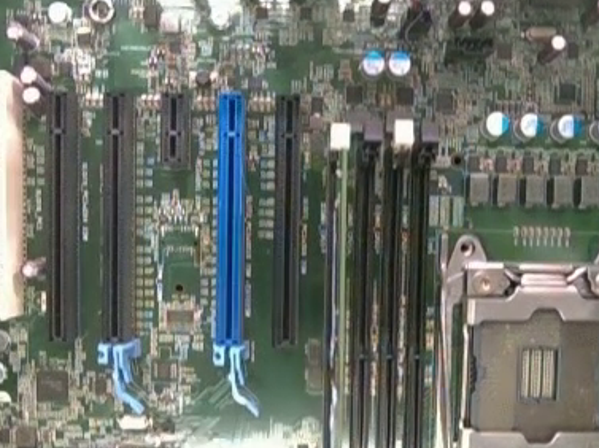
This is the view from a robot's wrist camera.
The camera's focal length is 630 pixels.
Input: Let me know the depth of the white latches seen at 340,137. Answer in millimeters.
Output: I'd estimate 215 mm.
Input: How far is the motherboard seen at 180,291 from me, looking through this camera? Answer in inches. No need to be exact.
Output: Around 9 in.
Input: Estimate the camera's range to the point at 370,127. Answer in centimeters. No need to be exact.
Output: Close to 22 cm.
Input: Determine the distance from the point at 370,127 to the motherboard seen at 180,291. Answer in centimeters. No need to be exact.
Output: That's roughly 9 cm.
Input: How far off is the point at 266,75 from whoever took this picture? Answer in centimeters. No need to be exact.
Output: 24 cm from the camera.
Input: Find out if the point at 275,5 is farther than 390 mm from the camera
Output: No.
